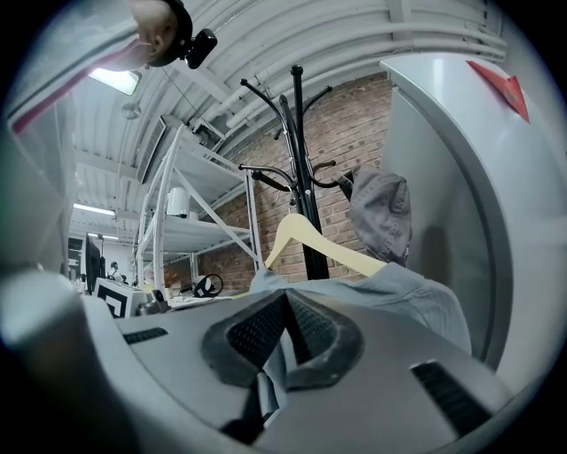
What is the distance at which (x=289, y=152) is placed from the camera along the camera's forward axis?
333mm

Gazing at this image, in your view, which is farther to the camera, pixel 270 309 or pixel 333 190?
pixel 333 190

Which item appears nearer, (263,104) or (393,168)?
(393,168)

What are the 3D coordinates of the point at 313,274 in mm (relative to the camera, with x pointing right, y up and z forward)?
(65, -114, 294)

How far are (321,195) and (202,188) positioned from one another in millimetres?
967

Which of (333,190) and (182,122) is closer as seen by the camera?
(333,190)

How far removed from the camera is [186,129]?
3.449 ft

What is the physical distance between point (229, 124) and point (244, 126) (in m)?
0.339

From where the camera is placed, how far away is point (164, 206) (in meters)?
0.443

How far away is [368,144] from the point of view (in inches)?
27.41

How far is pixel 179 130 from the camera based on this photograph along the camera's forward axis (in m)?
0.542

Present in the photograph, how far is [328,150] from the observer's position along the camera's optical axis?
83.0 centimetres

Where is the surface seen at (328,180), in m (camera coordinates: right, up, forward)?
(0.275, 0.282, 0.806)

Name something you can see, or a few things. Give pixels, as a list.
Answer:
- hanger (310, 241)

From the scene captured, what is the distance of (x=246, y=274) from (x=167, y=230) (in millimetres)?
672

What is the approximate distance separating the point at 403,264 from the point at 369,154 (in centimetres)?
78.1

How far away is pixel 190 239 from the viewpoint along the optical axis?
2.865 ft

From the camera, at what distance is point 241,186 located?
1.083 metres
